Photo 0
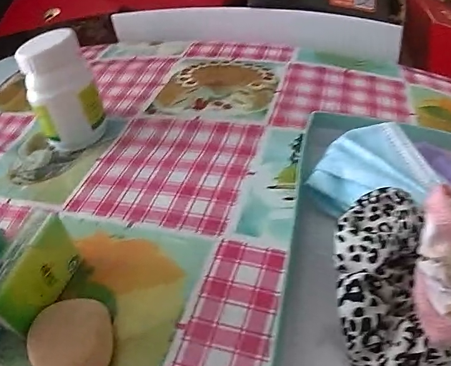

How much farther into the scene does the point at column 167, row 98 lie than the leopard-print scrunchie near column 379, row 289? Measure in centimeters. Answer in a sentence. Relative to the camera, the point at column 167, row 98 is deeper than the leopard-print scrunchie near column 379, row 289 by 21.3 centimeters.
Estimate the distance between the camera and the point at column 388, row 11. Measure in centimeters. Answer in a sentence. The point at column 388, row 11 is at a depth of 43.8 centimeters.
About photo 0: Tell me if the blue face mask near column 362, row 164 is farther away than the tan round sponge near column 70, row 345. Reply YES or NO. YES.
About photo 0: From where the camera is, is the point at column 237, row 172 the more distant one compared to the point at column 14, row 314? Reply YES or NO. YES.
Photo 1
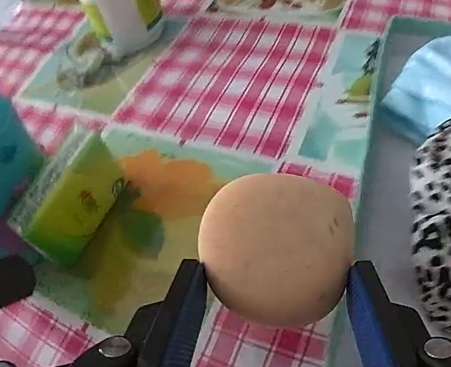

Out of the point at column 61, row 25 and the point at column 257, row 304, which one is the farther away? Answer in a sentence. Between the point at column 61, row 25 and the point at column 257, row 304, the greater distance from the camera belongs to the point at column 61, row 25.
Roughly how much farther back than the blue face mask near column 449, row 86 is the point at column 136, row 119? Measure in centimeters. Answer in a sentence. Depth-wise, the point at column 136, row 119 exceeds the blue face mask near column 449, row 86 by 9.0 centimeters.
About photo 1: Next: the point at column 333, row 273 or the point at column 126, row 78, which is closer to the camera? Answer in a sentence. Between the point at column 333, row 273 and the point at column 126, row 78, the lens is nearest to the point at column 333, row 273.
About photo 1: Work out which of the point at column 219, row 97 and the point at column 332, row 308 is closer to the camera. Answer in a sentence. Between the point at column 219, row 97 and the point at column 332, row 308, the one that comes first in depth is the point at column 332, row 308.
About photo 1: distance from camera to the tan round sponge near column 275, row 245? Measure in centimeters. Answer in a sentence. The tan round sponge near column 275, row 245 is at a depth of 11.3 centimeters.
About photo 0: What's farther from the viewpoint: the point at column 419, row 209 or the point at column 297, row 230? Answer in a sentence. Of the two, the point at column 419, row 209 and the point at column 297, row 230, the farther is the point at column 297, row 230.
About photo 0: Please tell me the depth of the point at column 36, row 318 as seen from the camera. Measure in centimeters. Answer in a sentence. The camera is separated from the point at column 36, row 318 by 18.4 centimeters.
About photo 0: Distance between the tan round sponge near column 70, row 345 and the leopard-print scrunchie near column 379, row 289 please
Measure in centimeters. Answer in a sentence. The 3D distance between the tan round sponge near column 70, row 345 and the leopard-print scrunchie near column 379, row 289 comes to 15.4 centimeters.
